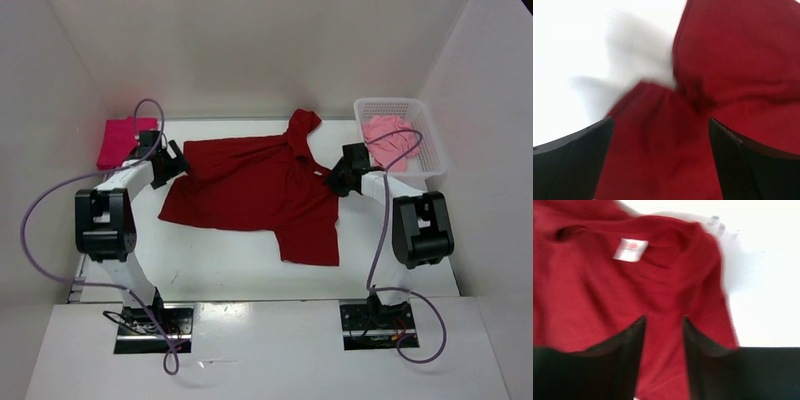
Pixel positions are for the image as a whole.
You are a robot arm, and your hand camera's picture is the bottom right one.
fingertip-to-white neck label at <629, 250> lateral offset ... 0.041 metres to the left
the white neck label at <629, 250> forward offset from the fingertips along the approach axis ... 0.083 metres
